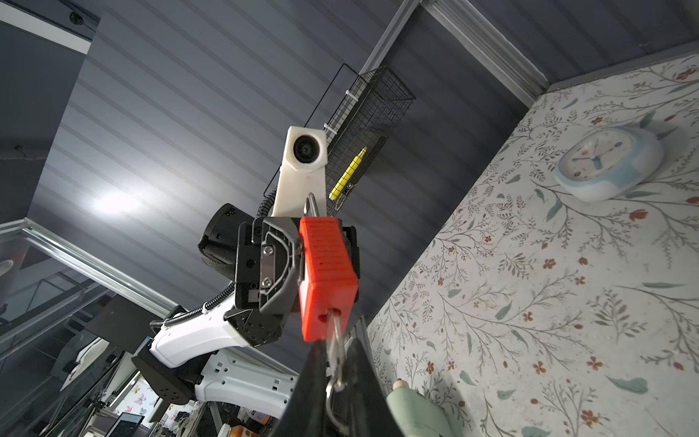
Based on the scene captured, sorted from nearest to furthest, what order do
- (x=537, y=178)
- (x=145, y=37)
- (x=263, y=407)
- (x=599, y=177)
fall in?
(x=599, y=177), (x=263, y=407), (x=537, y=178), (x=145, y=37)

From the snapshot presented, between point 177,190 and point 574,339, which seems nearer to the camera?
point 574,339

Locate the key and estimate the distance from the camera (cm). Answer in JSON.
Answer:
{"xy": [335, 329], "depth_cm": 10.3}

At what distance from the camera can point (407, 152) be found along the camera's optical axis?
0.652 meters

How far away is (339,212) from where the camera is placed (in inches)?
26.75

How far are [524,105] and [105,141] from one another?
1066 millimetres

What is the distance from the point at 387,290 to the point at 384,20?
661 mm

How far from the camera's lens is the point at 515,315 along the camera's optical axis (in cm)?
35.5

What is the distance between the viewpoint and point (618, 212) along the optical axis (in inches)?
12.32

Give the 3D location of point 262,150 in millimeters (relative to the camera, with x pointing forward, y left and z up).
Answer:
(628, 191, 151)

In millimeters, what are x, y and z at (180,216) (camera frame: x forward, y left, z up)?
(658, 420, -9)

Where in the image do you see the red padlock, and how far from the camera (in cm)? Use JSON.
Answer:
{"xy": [327, 276], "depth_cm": 10.3}

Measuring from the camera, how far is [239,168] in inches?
25.07

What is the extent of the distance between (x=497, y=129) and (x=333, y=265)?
727 mm

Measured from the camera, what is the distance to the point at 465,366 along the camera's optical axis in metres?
0.380

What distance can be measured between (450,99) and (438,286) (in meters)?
0.440

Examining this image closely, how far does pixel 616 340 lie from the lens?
0.255 metres

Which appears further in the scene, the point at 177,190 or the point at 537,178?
the point at 177,190

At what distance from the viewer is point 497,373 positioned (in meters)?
0.336
